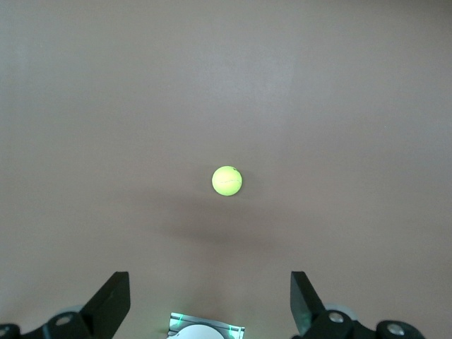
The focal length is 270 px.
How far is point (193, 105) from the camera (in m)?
0.618
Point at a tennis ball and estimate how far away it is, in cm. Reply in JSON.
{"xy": [227, 179], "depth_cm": 59.2}
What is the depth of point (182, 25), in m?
0.592
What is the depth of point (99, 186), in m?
0.662
